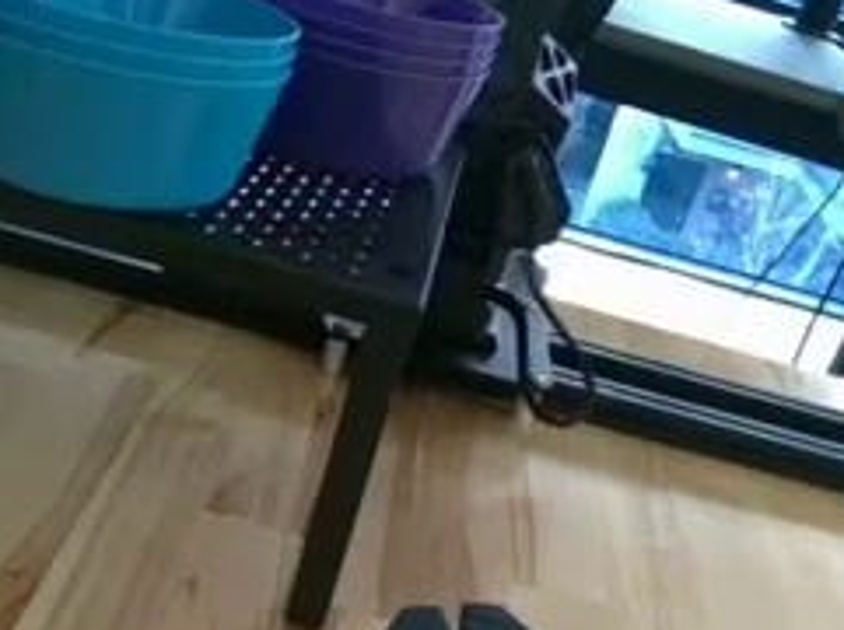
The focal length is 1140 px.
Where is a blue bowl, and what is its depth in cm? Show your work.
Position in the image: (110, 138)
Edges: (72, 202), (99, 65)
Apparent span = sqrt((99 - 72)**2 + (202 - 65)**2) = 140 px
Real span ~ 4.2 cm
Depth = focal length * real span / apparent span = 1140 * 4.2 / 140 = 34.2 cm
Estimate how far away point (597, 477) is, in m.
0.58
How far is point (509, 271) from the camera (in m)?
0.64
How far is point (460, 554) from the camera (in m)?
0.49
